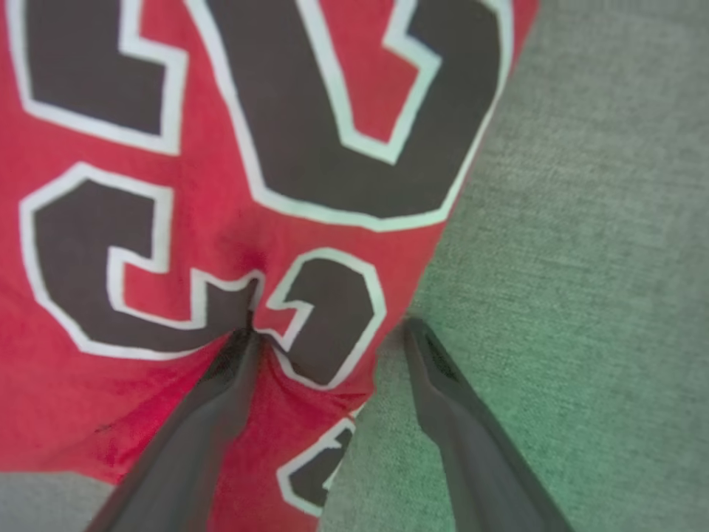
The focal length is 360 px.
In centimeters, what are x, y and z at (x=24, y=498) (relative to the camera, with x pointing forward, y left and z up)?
(12.1, 12.2, -8.6)

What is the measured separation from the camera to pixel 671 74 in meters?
0.08

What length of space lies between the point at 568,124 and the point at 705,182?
0.03 metres

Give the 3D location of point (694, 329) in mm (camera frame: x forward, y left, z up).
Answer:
(87, -78, -15)

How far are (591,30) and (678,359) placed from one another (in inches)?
3.04

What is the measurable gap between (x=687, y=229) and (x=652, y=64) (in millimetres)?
37

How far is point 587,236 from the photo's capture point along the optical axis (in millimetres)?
86

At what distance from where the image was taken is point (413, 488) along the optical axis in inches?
3.91

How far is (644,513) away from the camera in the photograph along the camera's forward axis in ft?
0.30

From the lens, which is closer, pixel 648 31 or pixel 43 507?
pixel 648 31

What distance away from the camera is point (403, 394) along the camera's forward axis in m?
0.10

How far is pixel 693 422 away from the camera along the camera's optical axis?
9.0 centimetres

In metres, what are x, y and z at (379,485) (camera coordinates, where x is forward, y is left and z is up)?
(0.100, -0.007, -0.060)

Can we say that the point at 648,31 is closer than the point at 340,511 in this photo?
Yes

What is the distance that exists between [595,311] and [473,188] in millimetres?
40

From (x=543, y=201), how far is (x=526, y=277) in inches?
0.70

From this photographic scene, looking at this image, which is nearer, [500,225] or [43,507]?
[500,225]

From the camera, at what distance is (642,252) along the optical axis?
3.38 inches

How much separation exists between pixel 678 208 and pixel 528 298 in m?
0.04

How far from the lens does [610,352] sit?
0.293 feet

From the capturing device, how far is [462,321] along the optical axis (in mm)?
92
